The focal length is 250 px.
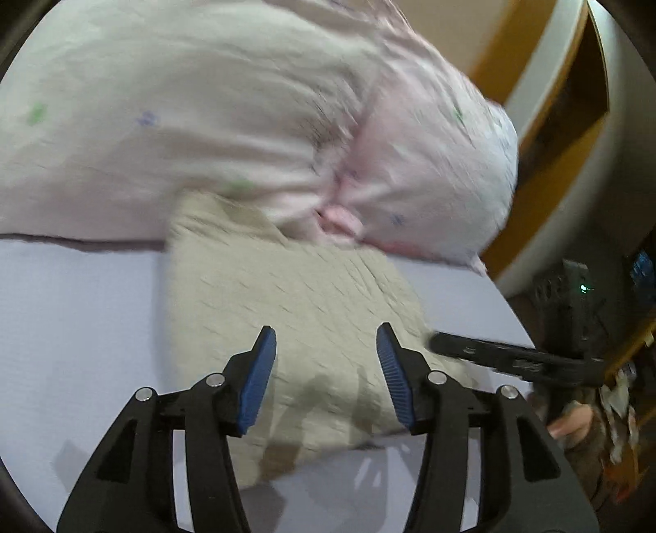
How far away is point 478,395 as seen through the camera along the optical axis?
6.5 centimetres

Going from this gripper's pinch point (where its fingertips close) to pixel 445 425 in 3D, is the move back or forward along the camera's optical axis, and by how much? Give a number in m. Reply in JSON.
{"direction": "back", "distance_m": 0.076}

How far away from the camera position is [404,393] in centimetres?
7.6

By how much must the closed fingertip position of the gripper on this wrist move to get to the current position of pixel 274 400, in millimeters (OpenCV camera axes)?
(-31, 47, 5)

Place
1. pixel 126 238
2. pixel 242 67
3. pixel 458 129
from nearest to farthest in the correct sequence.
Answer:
pixel 242 67, pixel 126 238, pixel 458 129

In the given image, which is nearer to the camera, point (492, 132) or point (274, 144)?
point (274, 144)

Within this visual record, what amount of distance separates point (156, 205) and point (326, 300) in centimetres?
17.8

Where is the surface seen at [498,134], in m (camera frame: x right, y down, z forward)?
(0.316, -0.243, 0.337)

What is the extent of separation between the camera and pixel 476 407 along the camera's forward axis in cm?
6.0

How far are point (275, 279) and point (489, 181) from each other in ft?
1.300

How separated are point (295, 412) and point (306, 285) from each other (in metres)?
0.111

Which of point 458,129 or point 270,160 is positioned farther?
point 458,129

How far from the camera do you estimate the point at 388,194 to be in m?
0.326

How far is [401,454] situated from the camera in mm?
176

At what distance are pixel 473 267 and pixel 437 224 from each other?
26.6cm

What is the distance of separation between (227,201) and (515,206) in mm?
1847

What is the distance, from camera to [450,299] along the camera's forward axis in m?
0.404

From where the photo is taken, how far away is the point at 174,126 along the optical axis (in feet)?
0.513

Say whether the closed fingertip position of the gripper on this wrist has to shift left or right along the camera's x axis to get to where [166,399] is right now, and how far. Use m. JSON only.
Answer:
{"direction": "left", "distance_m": 0.054}

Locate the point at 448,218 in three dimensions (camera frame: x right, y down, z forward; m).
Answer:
(0.202, -0.079, 0.379)

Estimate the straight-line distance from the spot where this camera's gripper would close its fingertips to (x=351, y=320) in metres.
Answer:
0.081

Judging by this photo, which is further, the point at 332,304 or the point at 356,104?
the point at 356,104

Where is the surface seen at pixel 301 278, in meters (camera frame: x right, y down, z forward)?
(-0.023, 0.010, 0.227)

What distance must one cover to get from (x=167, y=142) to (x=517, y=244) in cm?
187.7

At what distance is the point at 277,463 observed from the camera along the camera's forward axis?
0.116m

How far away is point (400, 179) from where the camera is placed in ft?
1.039

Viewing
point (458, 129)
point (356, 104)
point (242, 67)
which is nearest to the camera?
point (242, 67)
